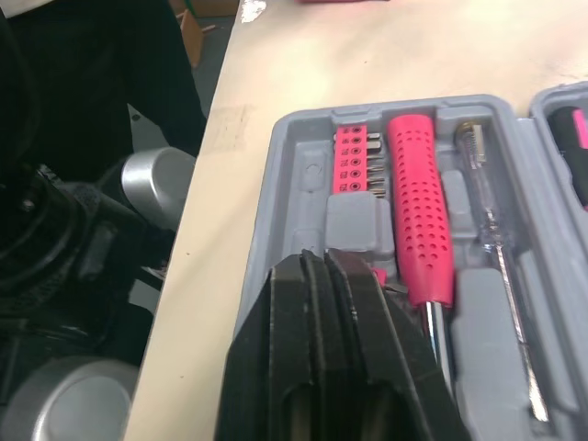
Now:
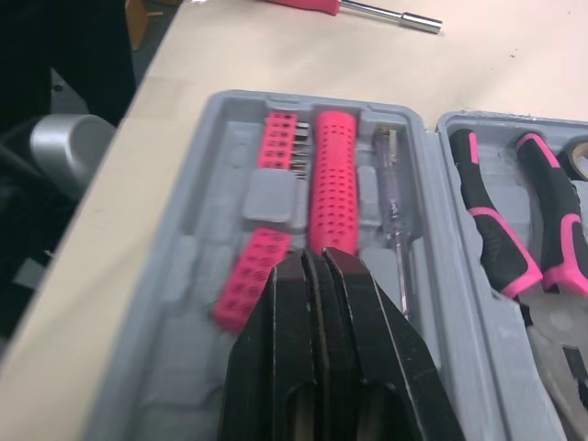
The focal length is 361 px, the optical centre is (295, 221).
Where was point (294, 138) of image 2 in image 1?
[367, 152]
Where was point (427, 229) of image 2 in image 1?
[535, 237]
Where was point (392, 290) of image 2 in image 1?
[502, 316]
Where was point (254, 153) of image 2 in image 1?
[328, 175]
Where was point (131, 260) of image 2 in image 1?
[225, 300]
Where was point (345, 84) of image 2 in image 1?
[413, 76]
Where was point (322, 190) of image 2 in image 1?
[406, 208]
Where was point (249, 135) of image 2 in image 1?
[319, 154]
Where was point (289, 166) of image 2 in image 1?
[367, 186]
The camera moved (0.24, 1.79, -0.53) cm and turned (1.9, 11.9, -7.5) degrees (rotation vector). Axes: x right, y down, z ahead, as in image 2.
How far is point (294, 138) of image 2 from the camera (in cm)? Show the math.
Match in image 1: (367, 152)
Lens distortion: small
Corrected for the turn = (367, 152) rotated by (-1.9, -11.9, 7.5) degrees = (298, 171)
Shift in y = 171 − 138 = 33 px
Pixels from centre = 171 − 221 = -50 px
Depth = (focal length × move down − pixels from centre × move ahead) ÷ shift = (361 × 1.79 − (-50) × (-0.53)) ÷ 33 = (646.19 − 26.5) ÷ 33 = 619.69 ÷ 33 = 18.8 cm
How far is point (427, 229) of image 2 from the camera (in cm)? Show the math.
Match in image 1: (535, 237)
Lens distortion: small
Corrected for the turn = (535, 237) rotated by (-1.9, -11.9, 7.5) degrees = (435, 270)
Shift in y = 270 − 229 = 41 px
Pixels from centre = 270 − 221 = 49 px
Depth = (focal length × move down − pixels from centre × move ahead) ÷ shift = (361 × 1.79 − 49 × (-0.53)) ÷ 41 = (646.19 − (-25.97)) ÷ 41 = 672.16 ÷ 41 = 16.4 cm
